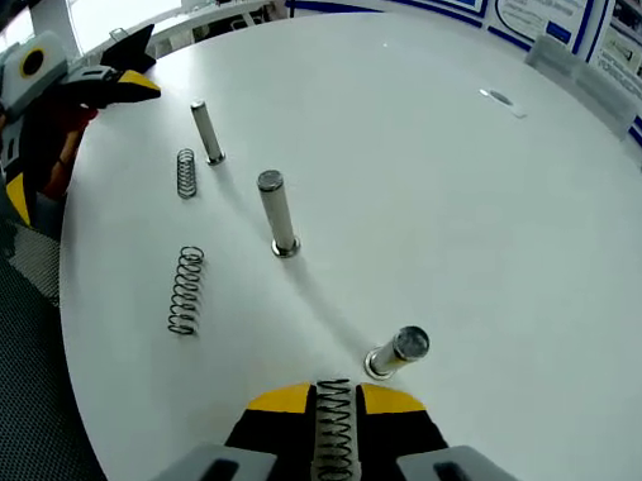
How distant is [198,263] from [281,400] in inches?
4.22

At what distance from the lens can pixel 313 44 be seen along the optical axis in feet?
1.315

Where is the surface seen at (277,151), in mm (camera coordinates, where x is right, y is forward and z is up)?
(-36, 214, 75)

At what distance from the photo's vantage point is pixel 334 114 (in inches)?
9.66

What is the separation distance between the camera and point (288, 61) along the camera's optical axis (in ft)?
1.136

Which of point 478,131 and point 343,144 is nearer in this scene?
point 343,144

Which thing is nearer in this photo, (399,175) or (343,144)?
(399,175)

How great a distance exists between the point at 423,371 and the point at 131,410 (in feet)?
0.566

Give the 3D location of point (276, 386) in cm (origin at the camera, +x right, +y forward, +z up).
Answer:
(-2.3, 11.8, -7.2)

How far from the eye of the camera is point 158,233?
173mm

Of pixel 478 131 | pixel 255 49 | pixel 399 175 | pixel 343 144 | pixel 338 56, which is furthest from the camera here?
pixel 255 49

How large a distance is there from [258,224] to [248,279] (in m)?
0.039

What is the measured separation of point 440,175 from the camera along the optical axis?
196mm

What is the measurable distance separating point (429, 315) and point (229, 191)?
0.525 ft

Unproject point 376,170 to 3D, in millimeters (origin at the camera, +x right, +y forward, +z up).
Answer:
(42, 198, 55)

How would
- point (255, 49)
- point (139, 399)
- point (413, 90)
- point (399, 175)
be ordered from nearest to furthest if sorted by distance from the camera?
point (139, 399)
point (399, 175)
point (413, 90)
point (255, 49)

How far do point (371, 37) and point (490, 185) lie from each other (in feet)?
1.538

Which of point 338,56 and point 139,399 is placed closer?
point 139,399

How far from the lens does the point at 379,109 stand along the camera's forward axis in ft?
0.825

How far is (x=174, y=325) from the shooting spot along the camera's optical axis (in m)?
0.135

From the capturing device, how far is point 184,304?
14.3 centimetres

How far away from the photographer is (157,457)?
91mm

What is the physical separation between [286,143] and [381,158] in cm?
8.1
